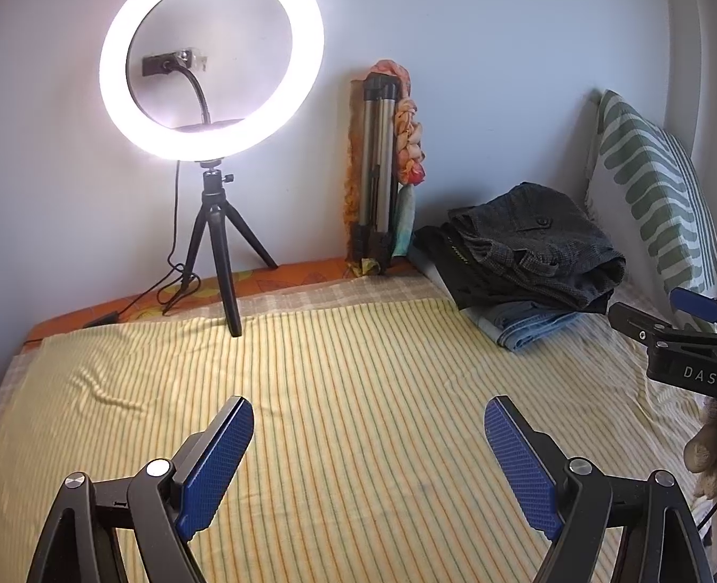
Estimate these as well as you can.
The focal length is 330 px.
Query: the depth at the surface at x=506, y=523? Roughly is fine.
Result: 192 mm
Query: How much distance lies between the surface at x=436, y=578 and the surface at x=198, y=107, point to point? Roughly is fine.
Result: 502 mm
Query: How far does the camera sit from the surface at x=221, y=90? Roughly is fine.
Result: 347 mm
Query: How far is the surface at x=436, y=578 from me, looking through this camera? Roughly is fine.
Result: 160 mm
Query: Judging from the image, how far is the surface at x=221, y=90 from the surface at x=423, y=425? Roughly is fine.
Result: 461 mm
